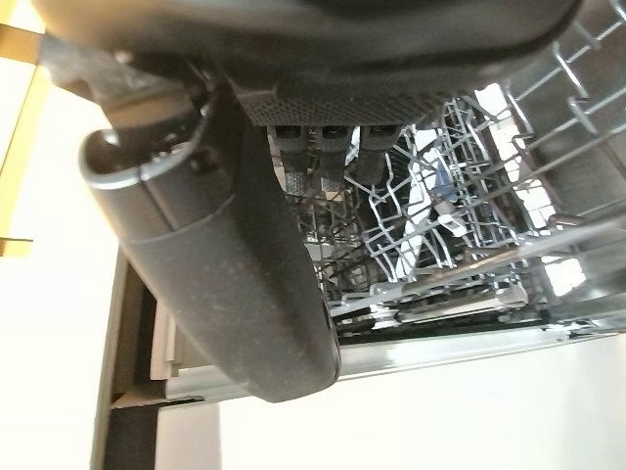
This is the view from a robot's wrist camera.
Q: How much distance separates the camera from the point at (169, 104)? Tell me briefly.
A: About 4.6 cm.
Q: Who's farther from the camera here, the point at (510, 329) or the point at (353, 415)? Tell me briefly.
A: The point at (510, 329) sits farther back.
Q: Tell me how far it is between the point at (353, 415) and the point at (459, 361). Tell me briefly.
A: About 14.5 cm apart.
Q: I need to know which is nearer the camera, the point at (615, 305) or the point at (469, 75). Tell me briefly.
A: Going with the point at (469, 75).
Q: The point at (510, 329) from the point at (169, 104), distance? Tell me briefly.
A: It comes to 49.4 cm.
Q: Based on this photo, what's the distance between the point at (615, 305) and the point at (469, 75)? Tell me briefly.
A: It comes to 45.6 cm.
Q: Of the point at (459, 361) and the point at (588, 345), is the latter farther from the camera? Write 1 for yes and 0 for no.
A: 1
